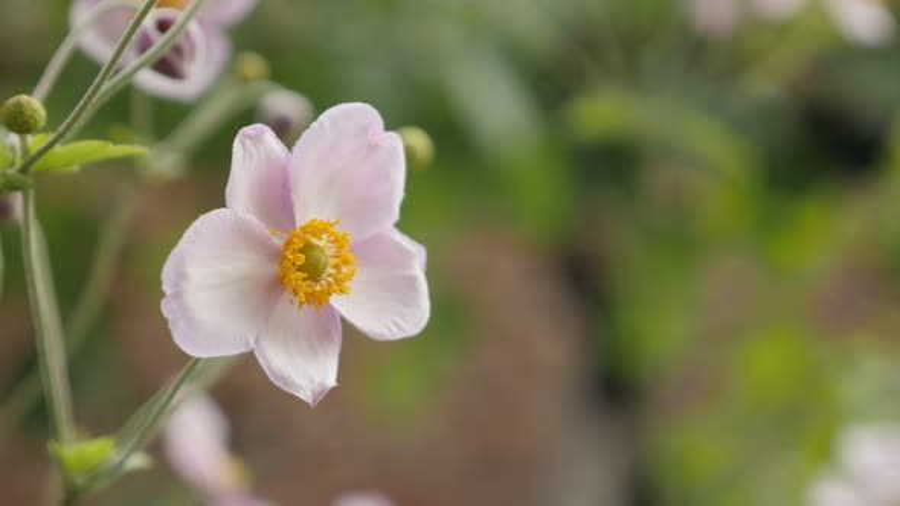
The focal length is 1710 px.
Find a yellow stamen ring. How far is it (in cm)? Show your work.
Position in the image: (316, 262)
Edge pixels: (313, 305), (321, 220)
Apparent size = sqrt((321 - 313)^2 + (305 - 220)^2) = 85 px
True size ≈ 1.9 cm
Depth = focal length * true size / apparent size = 1710 * 1.9 / 85 = 38.2 cm
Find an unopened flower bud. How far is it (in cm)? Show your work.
Position in the image: (286, 115)
Edge pixels: (261, 99), (305, 127)
Apparent size = sqrt((305 - 261)^2 + (127 - 99)^2) = 52 px
True size ≈ 1.3 cm
Depth = focal length * true size / apparent size = 1710 * 1.3 / 52 = 42.8 cm
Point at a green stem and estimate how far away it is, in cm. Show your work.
Position in the image: (46, 323)
Edge pixels: (25, 192), (67, 442)
Apparent size = sqrt((67 - 25)^2 + (442 - 192)^2) = 254 px
True size ≈ 5.4 cm
Depth = focal length * true size / apparent size = 1710 * 5.4 / 254 = 36.4 cm
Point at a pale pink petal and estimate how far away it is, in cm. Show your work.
Position in the image: (220, 284)
Edge pixels: (200, 355), (240, 214)
Apparent size = sqrt((240 - 200)^2 + (355 - 214)^2) = 147 px
True size ≈ 3.0 cm
Depth = focal length * true size / apparent size = 1710 * 3.0 / 147 = 34.9 cm
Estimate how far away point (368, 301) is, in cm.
36.8
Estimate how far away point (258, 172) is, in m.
0.352
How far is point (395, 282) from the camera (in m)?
0.365
